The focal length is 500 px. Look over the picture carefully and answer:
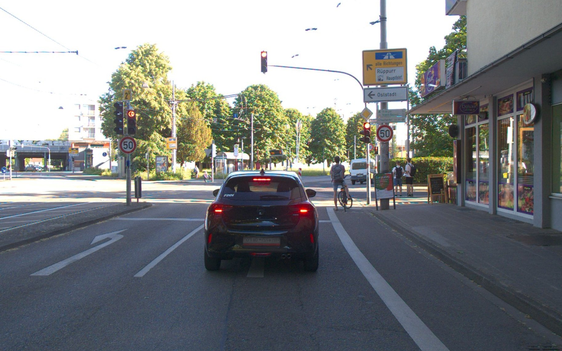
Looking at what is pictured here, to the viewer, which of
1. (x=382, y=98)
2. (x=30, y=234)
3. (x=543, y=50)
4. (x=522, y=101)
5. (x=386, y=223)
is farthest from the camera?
(x=382, y=98)

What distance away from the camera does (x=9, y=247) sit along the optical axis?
8819 mm

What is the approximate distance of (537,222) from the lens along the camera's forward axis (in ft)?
36.2

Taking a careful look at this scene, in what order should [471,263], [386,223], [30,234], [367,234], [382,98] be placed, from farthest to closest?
1. [382,98]
2. [386,223]
3. [367,234]
4. [30,234]
5. [471,263]

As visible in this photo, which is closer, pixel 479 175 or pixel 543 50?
pixel 543 50

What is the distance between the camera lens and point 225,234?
7.03 m

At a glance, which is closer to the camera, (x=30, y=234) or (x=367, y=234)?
(x=30, y=234)

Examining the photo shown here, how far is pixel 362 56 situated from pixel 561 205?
885 centimetres

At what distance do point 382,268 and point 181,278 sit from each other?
9.88ft

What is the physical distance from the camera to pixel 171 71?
6144cm

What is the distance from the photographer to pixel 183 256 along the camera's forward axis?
8397 millimetres

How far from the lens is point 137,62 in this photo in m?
58.7

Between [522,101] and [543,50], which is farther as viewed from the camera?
[522,101]

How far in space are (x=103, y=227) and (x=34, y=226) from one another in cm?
154

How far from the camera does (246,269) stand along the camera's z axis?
732 cm

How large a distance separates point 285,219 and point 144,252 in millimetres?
3067

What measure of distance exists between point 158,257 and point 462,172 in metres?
11.8

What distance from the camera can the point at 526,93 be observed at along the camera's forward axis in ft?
38.8

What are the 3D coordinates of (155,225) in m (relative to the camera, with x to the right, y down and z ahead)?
(-3.23, 1.22, 12.79)

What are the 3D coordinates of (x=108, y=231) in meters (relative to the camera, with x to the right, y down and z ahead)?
(-4.02, 1.24, 11.62)

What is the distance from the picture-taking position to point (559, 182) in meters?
10.7

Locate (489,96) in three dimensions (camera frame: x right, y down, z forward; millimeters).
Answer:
(5903, -2119, 14052)

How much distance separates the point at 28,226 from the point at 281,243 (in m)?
8.64
